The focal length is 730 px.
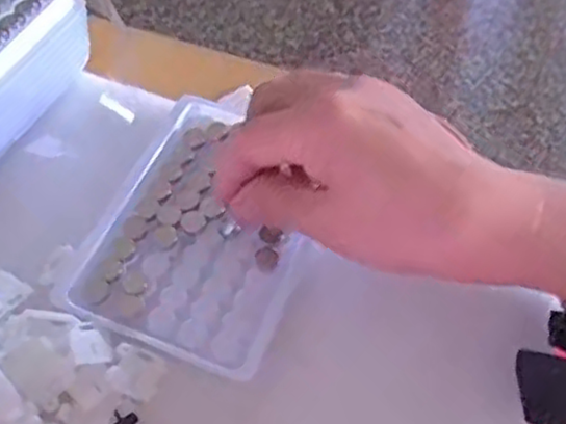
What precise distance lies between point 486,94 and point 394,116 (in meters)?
1.099

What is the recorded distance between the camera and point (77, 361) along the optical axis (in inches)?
11.68

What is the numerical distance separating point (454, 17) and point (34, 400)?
1.328 meters

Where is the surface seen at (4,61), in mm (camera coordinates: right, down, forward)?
(-132, -71, 346)

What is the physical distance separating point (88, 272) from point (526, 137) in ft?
3.521

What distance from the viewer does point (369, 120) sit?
0.266 m

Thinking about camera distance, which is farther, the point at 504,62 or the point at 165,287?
the point at 504,62

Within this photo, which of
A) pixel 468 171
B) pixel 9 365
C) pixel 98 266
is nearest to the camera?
pixel 468 171

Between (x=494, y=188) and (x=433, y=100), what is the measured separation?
109.2 cm

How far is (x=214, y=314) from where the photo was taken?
12.44 inches

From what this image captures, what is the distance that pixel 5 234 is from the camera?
34.5 cm

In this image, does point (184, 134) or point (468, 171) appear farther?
point (184, 134)

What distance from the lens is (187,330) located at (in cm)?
31.1

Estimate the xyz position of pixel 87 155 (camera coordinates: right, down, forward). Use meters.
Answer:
(-0.097, -0.028, 0.365)

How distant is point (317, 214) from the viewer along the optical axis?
0.922ft

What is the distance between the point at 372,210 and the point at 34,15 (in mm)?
201

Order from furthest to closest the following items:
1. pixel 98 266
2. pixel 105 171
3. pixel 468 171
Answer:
pixel 105 171 > pixel 98 266 > pixel 468 171

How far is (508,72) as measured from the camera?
1357 mm

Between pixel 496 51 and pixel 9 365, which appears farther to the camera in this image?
pixel 496 51

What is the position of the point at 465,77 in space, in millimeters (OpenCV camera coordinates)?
(334, -246, 1330)

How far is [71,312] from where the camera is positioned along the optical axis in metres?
0.310

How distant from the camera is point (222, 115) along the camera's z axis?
14.60 inches

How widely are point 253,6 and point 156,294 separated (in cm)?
124.3
